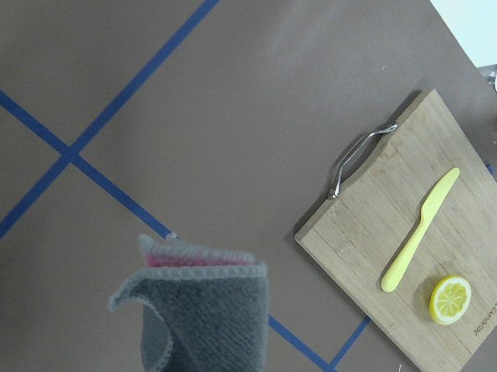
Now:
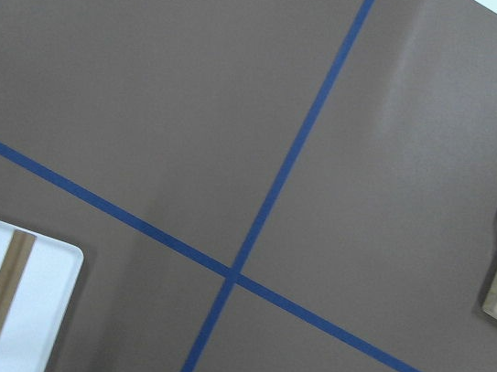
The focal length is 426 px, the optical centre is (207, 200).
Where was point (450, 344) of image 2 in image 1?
[255, 259]
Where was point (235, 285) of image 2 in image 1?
[70, 164]
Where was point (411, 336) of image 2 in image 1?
[224, 246]
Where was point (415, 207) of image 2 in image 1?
[263, 134]
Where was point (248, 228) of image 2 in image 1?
[97, 112]
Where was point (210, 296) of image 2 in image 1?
[41, 169]
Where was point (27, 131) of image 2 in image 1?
out of view
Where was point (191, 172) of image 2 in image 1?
[48, 36]
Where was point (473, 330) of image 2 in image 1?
[278, 252]
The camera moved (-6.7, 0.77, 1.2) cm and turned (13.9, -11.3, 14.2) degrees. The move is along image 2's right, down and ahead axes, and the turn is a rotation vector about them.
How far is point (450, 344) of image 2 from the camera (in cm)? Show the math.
Same point in image 1: (255, 259)
Lens distortion: small
Without the rotation = (255, 259) rotated by (-13.9, 11.3, -14.2) degrees = (377, 348)
Shift in x = 377 - 450 = -73 px
Pixels from centre = 377 - 207 = 170 px
Depth = (focal length * move right - pixels from centre * move ahead) / shift = (426 * (-6.7) - 170 * 1.2) / (-73) = (-2854.2 - 204) / (-73) = -3058.2 / (-73) = 41.9 cm
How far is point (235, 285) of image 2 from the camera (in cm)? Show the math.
Same point in image 1: (70, 164)
Lens distortion: small
Without the rotation = (70, 164) rotated by (-13.9, 11.3, -14.2) degrees = (164, 290)
Shift in x = 164 - 235 = -71 px
Pixels from centre = 164 - 207 = -43 px
Depth = (focal length * move right - pixels from centre * move ahead) / shift = (426 * (-6.7) - (-43) * 1.2) / (-71) = (-2854.2 - (-51.6)) / (-71) = -2802.6 / (-71) = 39.5 cm
